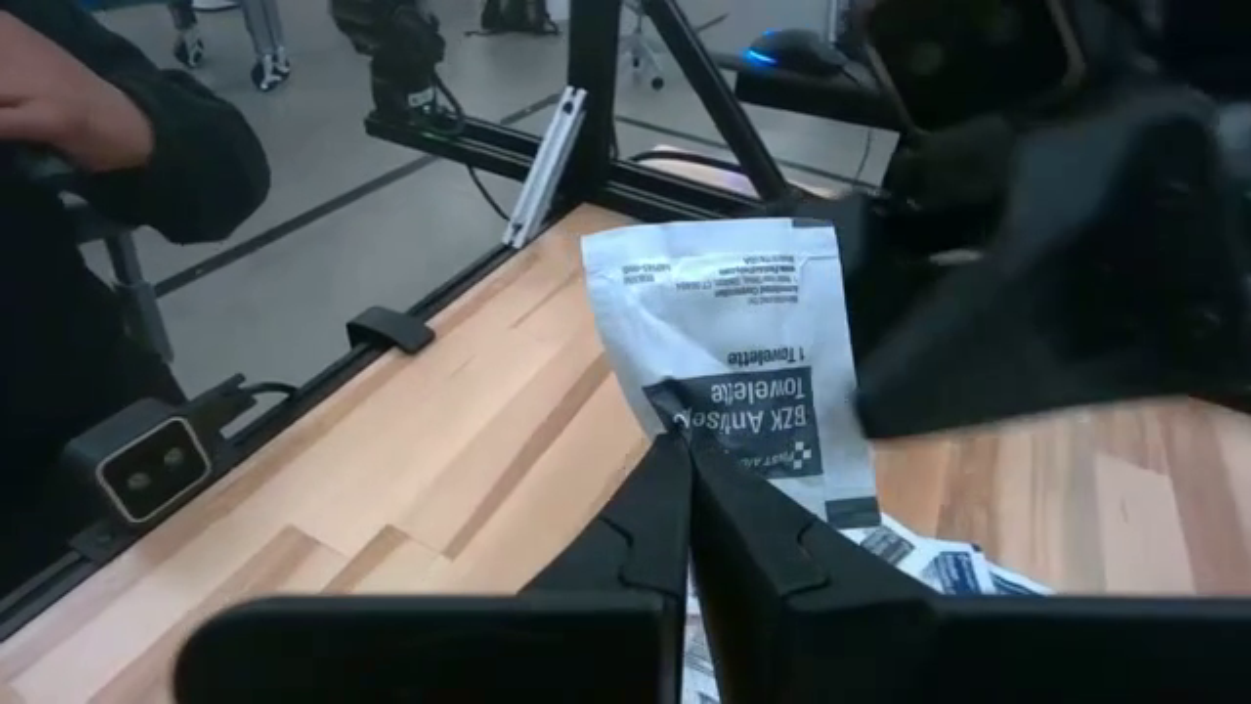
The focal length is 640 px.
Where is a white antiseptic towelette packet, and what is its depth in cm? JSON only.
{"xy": [718, 304], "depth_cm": 11.9}
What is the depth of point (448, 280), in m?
0.510
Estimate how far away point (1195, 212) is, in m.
0.118
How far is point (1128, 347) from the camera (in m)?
0.124
